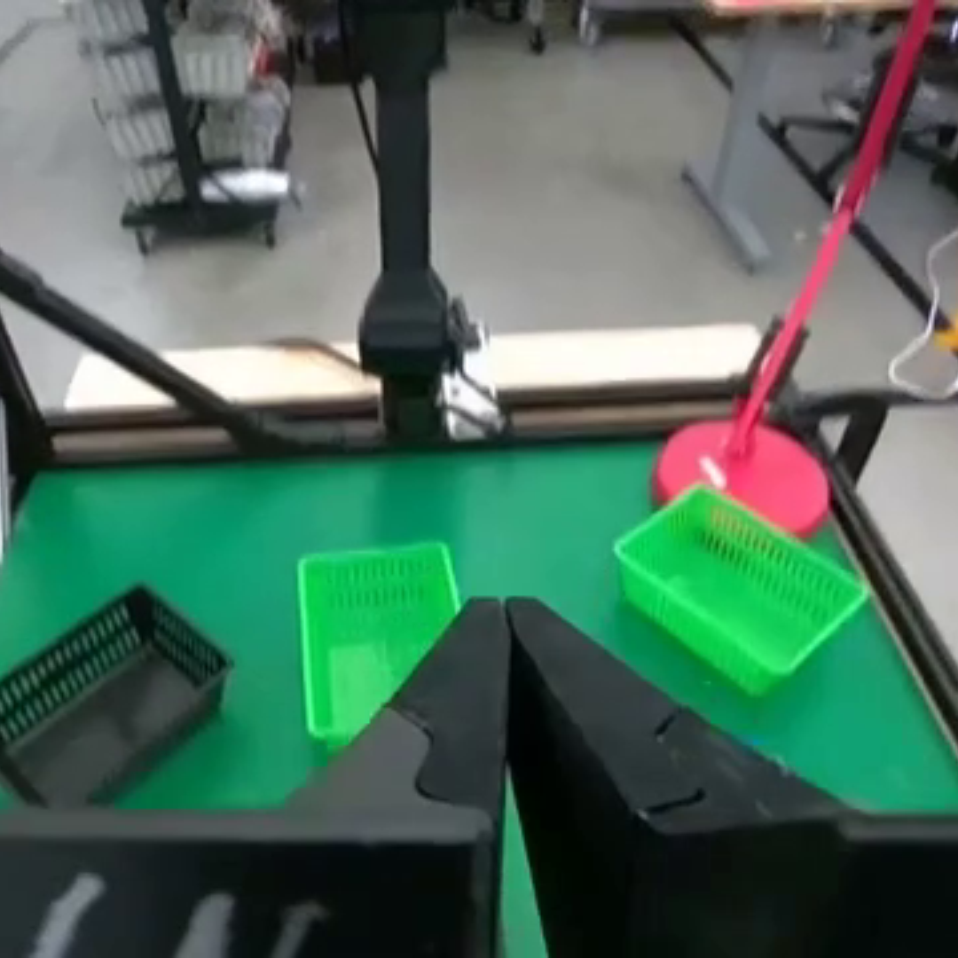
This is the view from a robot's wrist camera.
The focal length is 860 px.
The bright green basket at (735, 586) is roughly 15.7 cm across.
The distance between the lens and the bright green basket at (735, 586) is 68.8 cm.
